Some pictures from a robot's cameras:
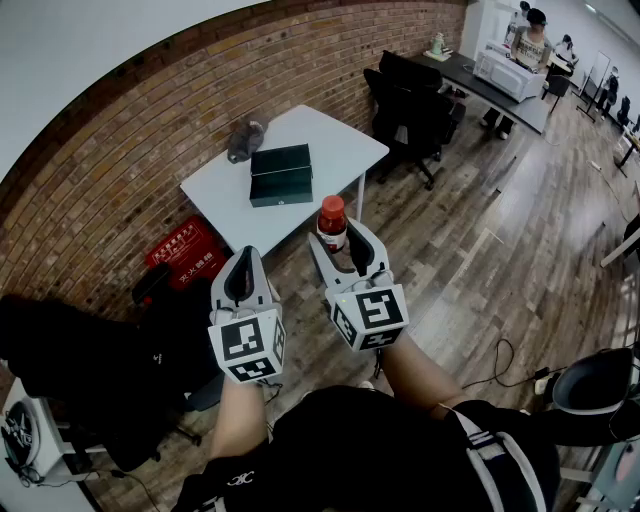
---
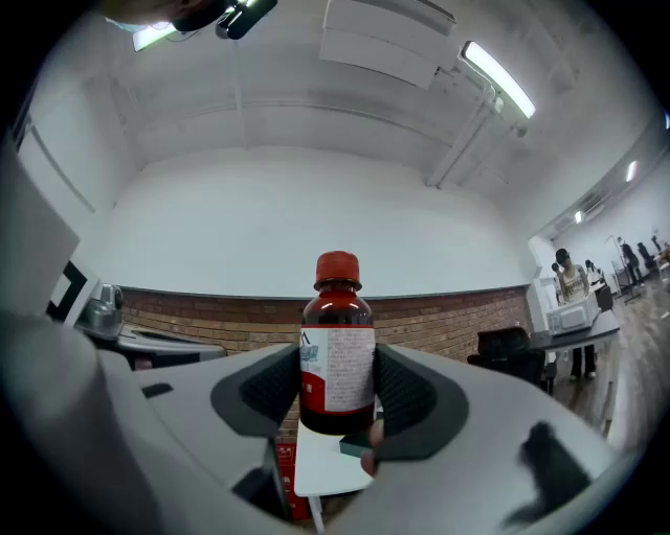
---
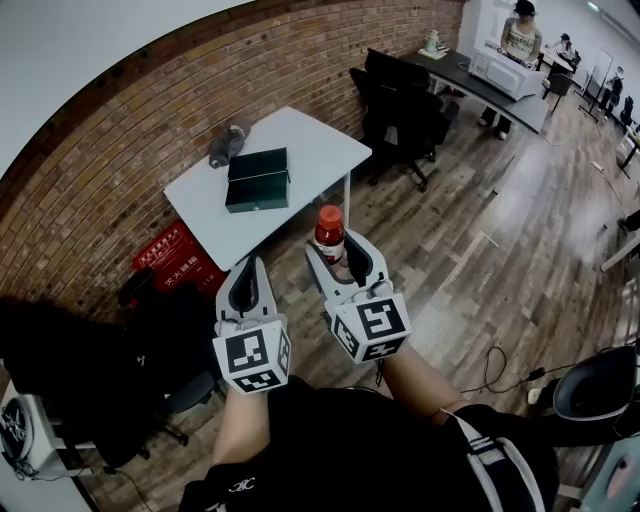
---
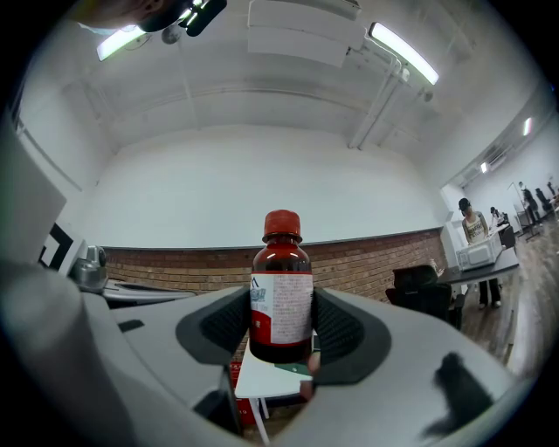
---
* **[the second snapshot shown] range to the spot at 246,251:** 0.942 m
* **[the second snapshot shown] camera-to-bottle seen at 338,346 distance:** 0.088 m
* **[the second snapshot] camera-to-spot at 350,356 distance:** 0.088 m
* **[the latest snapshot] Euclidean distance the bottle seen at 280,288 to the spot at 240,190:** 1.154 m
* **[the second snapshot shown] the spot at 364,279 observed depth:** 1.012 m
